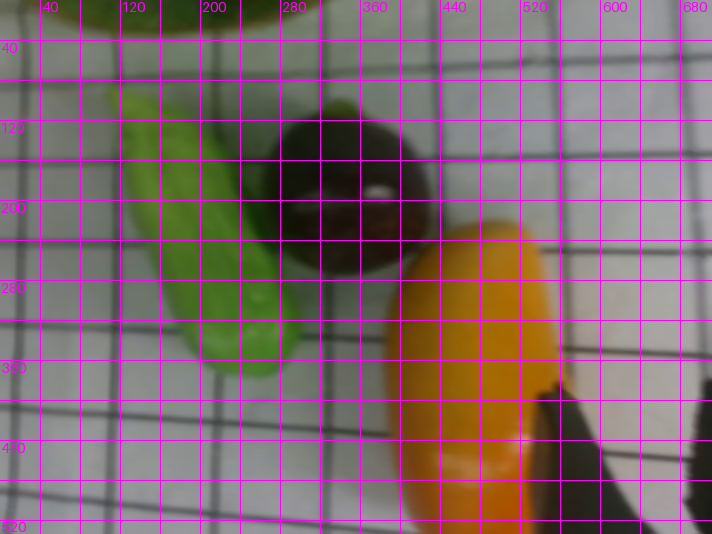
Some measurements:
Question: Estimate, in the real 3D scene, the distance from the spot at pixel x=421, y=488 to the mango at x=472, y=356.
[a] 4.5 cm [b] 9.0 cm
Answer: a

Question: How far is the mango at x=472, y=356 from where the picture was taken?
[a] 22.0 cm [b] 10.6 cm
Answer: a

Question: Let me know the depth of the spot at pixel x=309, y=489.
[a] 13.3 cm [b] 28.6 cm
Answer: b

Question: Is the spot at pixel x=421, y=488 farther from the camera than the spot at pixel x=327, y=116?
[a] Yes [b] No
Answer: b

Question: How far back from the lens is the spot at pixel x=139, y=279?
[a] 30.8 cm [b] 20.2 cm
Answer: a

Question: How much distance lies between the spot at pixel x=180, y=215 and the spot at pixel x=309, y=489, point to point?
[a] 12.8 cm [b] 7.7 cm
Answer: a

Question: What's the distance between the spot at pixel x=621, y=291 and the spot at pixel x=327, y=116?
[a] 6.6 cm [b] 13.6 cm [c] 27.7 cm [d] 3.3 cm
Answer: b

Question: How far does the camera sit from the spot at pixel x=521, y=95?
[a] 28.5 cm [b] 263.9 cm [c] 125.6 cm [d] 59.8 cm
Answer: a

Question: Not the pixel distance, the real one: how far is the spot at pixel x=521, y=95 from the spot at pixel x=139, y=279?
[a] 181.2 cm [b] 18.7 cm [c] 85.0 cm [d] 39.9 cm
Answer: b

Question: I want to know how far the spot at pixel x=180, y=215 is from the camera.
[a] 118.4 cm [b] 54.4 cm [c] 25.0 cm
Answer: c

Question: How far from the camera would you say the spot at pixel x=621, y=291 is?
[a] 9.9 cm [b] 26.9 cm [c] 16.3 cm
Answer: b

